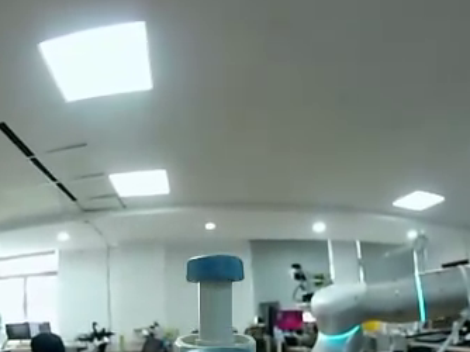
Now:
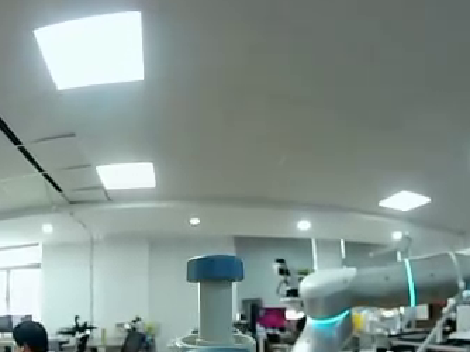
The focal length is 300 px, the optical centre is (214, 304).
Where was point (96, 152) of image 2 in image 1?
[108, 161]
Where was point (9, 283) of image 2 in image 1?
[26, 290]
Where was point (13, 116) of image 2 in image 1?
[23, 128]
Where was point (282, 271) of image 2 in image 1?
[297, 276]
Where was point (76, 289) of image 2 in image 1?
[93, 295]
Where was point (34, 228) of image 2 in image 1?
[50, 236]
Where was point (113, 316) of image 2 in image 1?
[130, 321]
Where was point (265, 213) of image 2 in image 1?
[279, 216]
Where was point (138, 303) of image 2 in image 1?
[155, 309]
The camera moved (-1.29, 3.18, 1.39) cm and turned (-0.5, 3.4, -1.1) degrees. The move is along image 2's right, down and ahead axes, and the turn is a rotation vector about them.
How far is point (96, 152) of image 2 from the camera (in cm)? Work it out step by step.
Same point in image 1: (108, 161)
Lens distortion: too large to triangulate
Estimated depth ≈ 236.4 cm
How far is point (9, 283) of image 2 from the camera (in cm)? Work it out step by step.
Same point in image 1: (26, 290)
Lens distortion: too large to triangulate
Estimated depth ≈ 488.0 cm
